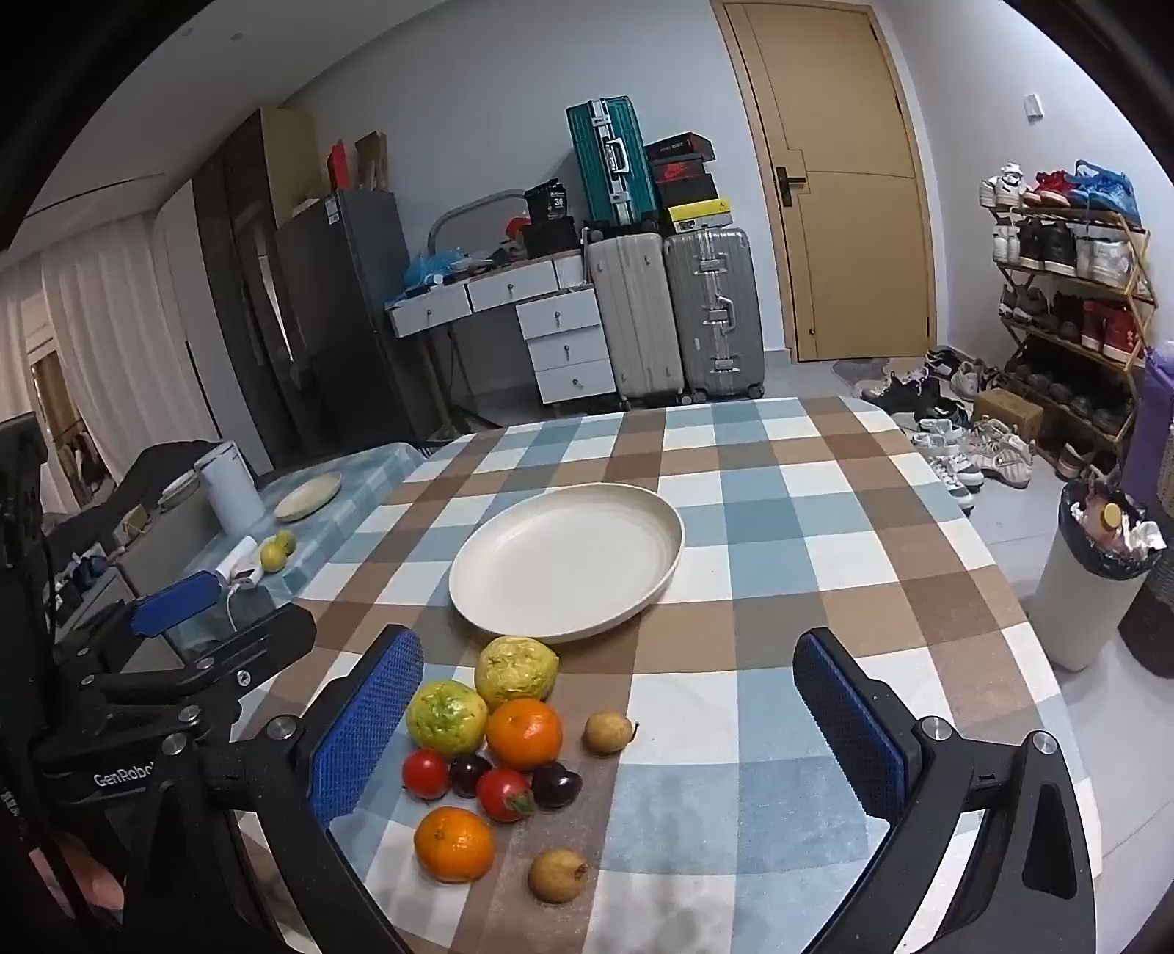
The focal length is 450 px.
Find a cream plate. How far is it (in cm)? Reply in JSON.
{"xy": [572, 561], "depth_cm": 38.6}
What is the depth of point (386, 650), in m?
0.092
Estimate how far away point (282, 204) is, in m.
1.544
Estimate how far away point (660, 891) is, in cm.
15.4
